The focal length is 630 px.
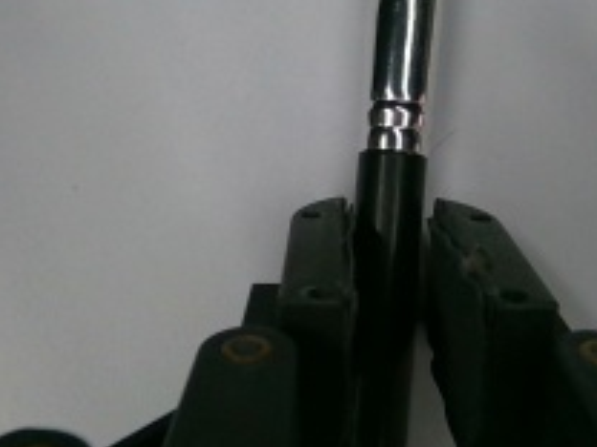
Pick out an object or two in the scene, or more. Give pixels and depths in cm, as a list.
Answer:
- ferrule (403,18): 9.0 cm
- black handle (394,290): 8.7 cm

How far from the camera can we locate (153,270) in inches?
4.64

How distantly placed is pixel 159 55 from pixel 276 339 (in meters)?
0.077

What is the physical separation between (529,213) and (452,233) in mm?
35

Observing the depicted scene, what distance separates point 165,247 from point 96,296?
0.016 m

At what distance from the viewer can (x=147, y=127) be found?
4.79 inches

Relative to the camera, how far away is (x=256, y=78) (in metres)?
0.121

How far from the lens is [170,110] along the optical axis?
122 millimetres

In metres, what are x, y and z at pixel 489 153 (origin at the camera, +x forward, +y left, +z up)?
(0.115, -0.036, 0.013)

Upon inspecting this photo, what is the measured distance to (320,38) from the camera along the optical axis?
121 millimetres

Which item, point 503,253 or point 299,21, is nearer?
point 503,253

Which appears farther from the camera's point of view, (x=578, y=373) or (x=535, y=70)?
(x=535, y=70)

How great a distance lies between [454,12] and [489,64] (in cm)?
1.2

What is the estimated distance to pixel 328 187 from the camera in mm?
117

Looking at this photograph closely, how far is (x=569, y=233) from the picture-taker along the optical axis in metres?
0.111

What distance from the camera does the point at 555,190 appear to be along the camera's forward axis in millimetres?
112

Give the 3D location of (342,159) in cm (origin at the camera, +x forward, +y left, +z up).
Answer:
(11.7, -0.8, 1.2)
